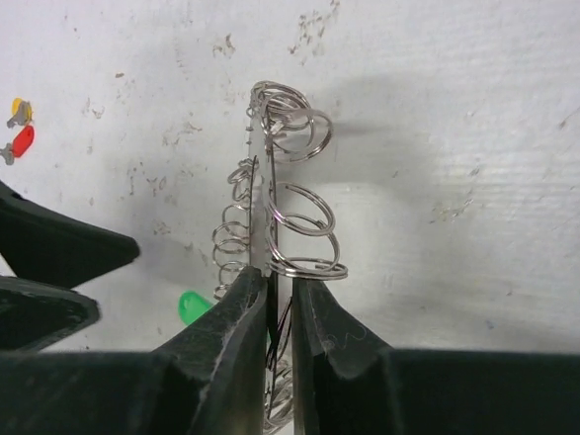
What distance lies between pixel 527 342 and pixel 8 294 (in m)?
0.21

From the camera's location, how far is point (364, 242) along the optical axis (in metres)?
0.21

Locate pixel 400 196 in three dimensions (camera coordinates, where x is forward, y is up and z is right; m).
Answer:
(0.204, 0.010, 0.053)

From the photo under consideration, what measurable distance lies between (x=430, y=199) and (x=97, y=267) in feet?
0.64

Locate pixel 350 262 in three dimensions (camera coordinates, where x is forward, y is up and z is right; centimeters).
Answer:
(21.8, -2.3, 3.1)

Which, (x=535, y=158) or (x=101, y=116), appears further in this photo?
(x=101, y=116)

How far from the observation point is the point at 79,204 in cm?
38.5

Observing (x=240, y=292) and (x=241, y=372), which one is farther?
(x=240, y=292)

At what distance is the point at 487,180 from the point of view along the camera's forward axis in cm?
18.1

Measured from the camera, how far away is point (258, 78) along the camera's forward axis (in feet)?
0.86

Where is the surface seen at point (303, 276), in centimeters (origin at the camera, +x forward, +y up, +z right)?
(13.4, -1.8, 0.4)

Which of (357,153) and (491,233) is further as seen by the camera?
(357,153)

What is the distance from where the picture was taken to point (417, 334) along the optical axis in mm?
195

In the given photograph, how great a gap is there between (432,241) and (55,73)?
40.5cm

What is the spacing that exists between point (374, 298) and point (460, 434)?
0.18 meters

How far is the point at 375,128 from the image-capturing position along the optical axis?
0.702 ft

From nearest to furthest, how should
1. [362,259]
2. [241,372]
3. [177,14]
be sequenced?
[241,372], [362,259], [177,14]

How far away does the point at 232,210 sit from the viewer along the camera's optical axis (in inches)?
10.63

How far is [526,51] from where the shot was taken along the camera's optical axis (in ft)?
0.57

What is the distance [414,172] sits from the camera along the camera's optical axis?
0.658ft

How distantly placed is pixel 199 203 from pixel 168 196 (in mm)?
33

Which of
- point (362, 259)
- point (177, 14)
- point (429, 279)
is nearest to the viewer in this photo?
point (429, 279)
